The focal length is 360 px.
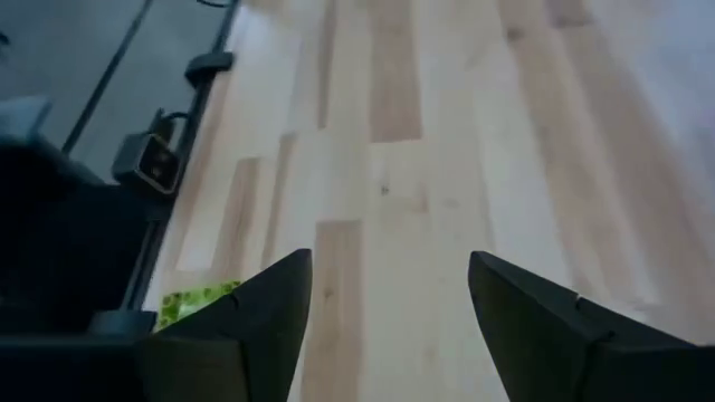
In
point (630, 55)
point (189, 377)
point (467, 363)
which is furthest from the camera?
point (630, 55)

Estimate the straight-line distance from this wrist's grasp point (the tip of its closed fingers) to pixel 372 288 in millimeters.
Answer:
157

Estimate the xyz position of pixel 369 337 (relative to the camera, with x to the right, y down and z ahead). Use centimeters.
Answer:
(0.8, 8.9, 24.4)

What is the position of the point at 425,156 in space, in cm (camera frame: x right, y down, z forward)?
(5.7, -4.0, 30.6)

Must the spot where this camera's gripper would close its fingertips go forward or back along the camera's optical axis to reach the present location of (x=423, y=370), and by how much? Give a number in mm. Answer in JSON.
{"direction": "forward", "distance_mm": 118}

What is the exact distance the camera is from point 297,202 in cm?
31.1

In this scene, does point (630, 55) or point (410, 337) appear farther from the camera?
point (630, 55)

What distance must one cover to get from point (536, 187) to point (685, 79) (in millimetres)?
156

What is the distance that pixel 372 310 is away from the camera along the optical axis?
0.252 meters

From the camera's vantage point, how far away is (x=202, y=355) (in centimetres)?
4.7

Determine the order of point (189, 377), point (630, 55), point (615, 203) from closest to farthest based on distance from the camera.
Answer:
point (189, 377), point (615, 203), point (630, 55)

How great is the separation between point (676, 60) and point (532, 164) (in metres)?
0.158

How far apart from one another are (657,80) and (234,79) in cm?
40.7

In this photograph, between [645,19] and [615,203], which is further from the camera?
[645,19]

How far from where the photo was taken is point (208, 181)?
0.345 meters

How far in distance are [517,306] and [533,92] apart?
29.1cm

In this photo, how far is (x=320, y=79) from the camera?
1.260 ft

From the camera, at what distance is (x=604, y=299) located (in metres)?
0.225

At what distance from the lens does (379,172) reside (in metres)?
0.308

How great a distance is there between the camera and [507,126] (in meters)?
0.304

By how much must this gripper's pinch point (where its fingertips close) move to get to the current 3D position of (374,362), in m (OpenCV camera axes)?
(0.001, 0.084, 0.126)

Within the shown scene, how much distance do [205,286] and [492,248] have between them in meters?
0.210

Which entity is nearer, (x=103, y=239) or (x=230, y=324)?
(x=230, y=324)

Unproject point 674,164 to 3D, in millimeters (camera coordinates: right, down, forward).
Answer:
(226, -29, 258)

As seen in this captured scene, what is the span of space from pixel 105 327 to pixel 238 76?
28.6 centimetres

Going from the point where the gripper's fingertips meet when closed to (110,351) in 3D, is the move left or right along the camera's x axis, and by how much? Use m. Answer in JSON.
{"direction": "left", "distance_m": 0.035}

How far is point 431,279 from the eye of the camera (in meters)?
0.254
